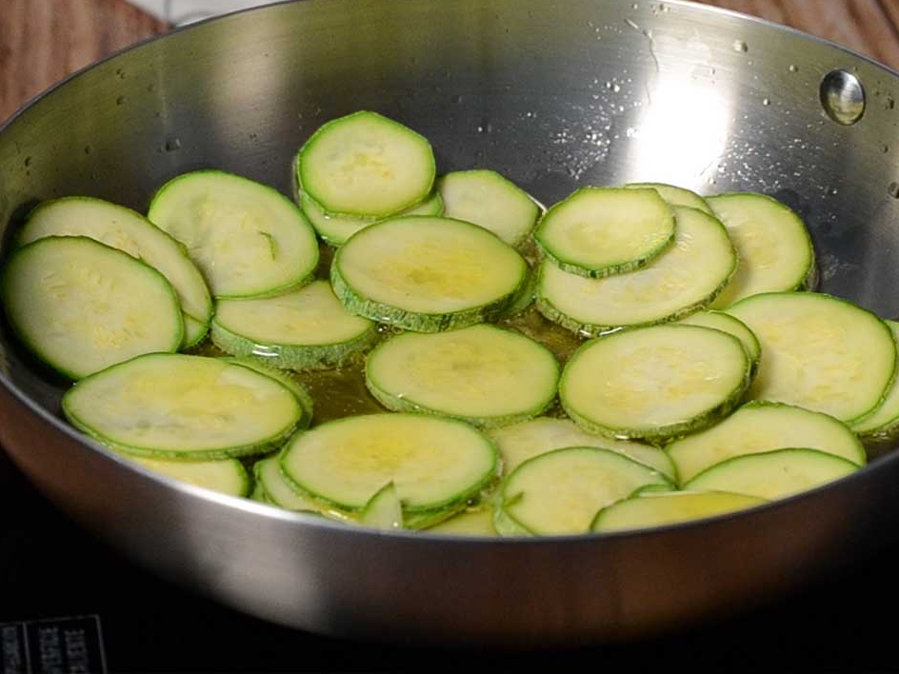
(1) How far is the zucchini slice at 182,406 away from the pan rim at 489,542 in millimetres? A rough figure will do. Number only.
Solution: 135
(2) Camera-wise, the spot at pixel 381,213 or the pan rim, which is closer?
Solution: pan rim
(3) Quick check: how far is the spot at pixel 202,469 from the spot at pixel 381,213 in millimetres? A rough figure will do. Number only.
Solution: 143
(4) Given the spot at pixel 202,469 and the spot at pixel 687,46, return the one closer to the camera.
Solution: spot at pixel 202,469
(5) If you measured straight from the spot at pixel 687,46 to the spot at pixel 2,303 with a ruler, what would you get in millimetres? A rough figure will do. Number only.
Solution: 237
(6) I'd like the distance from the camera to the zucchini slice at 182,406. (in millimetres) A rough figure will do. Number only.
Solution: 590
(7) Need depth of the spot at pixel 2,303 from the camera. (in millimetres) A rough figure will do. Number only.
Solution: 617
